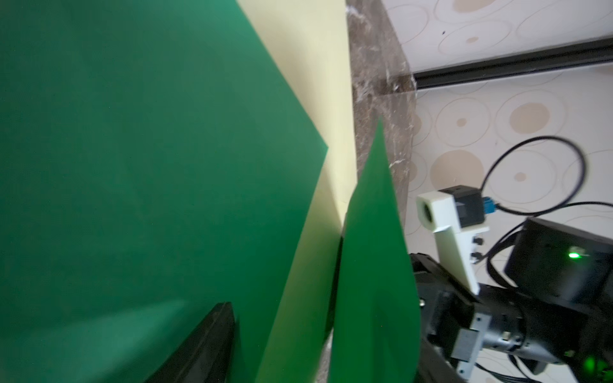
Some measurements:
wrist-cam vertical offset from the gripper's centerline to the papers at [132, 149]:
6.8 centimeters up
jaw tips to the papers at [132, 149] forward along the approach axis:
0.6 centimeters
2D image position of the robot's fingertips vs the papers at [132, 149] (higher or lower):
lower
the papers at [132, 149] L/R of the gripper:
left
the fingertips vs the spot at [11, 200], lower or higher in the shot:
lower
